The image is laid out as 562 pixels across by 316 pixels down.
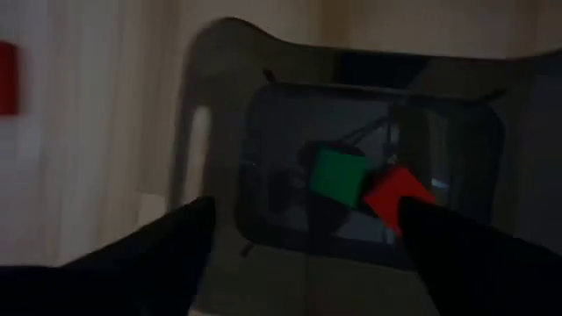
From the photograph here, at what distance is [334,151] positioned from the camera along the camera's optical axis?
0.185 m

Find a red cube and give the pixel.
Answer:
(397, 195)

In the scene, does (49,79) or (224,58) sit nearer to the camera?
(224,58)

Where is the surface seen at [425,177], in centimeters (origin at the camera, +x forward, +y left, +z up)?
(19.4, -9.7, -1.2)

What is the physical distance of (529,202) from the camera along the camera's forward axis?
0.588ft

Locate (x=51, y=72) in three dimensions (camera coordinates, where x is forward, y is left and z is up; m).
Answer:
(0.236, 0.194, 0.074)

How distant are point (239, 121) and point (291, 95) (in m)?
0.042

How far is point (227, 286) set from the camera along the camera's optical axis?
148mm

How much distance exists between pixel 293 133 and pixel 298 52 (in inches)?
2.58

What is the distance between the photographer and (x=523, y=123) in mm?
184

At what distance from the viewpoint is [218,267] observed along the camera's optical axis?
160mm

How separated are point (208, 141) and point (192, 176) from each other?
24 mm

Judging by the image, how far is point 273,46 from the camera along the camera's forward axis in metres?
0.150

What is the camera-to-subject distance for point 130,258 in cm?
6.1

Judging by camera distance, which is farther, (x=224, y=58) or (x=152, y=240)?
(x=224, y=58)

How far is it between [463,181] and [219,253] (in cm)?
16.6

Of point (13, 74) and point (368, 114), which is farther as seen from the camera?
point (13, 74)

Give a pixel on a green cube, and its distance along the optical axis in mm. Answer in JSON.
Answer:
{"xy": [338, 174], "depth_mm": 180}

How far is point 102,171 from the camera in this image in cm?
22.9
